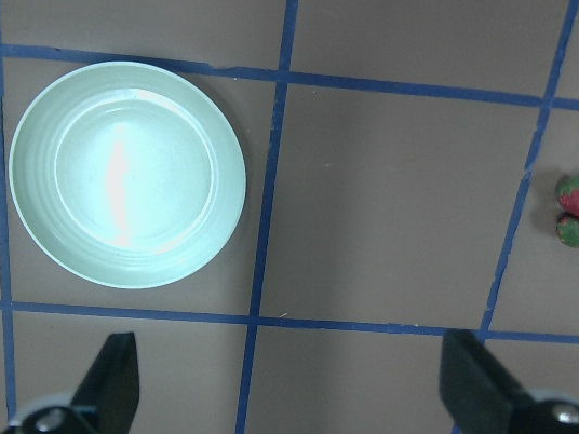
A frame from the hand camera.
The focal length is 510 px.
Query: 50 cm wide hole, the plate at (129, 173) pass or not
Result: Yes.
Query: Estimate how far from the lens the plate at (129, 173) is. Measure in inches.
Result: About 17.6 in.
